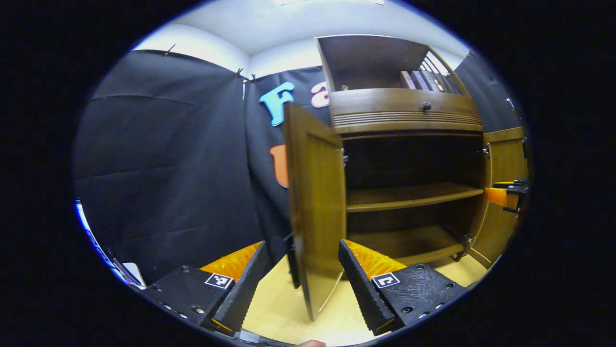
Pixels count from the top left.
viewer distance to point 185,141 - 20.9 in
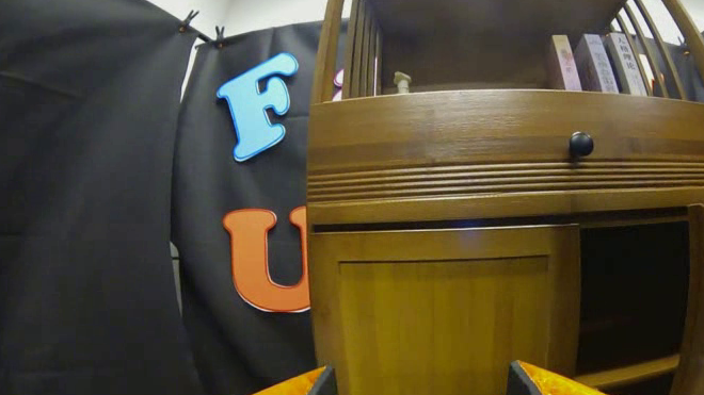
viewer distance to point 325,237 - 12.3 in
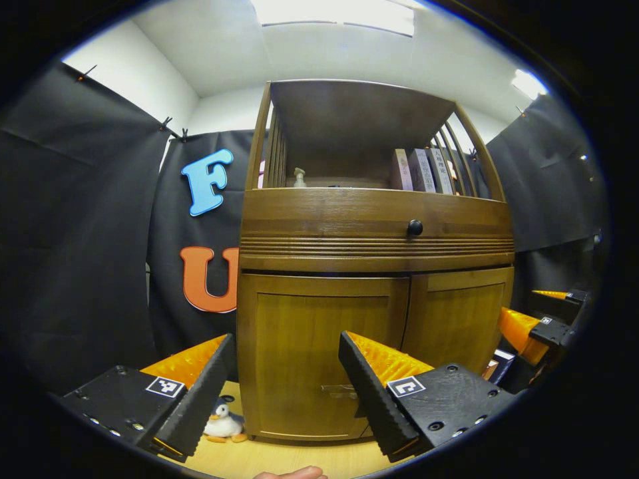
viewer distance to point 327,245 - 11.8 in
